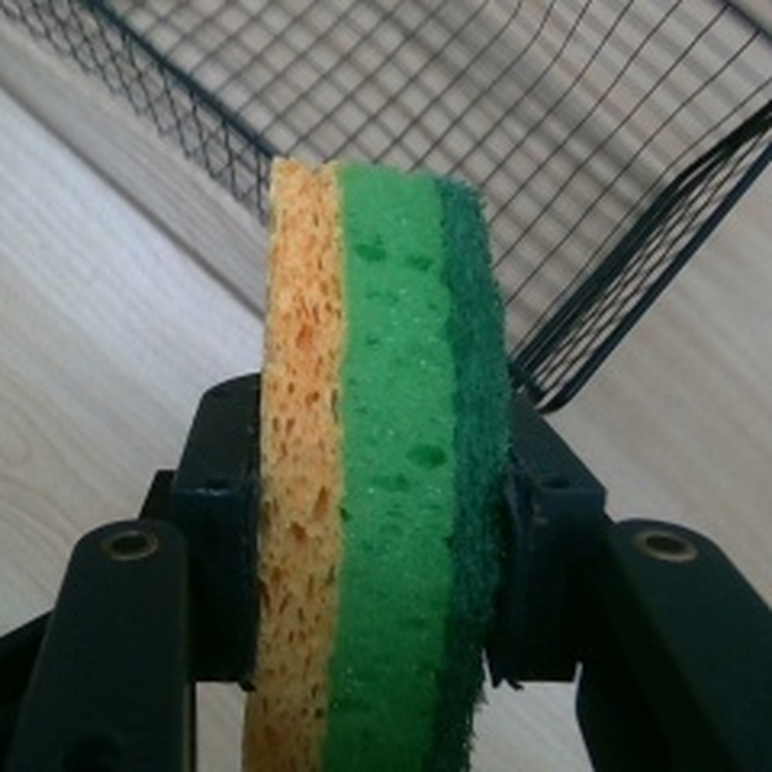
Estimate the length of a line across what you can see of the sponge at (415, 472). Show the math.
Real size: about 2.7 cm
Edges: (261, 465), (499, 477)
Size in pixels = sqrt((499 - 261)^2 + (477 - 465)^2) = 238 px
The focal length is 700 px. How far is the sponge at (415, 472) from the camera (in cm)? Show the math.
Depth = focal length * real size / size in pixels = 700 * 2.7 / 238 = 7.9 cm
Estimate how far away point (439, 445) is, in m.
0.076
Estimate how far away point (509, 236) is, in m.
0.272
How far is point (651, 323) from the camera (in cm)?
27.1
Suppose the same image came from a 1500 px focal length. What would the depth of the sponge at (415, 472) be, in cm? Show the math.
Depth = focal length * real size / size in pixels = 1500 * 2.7 / 238 = 17.0 cm
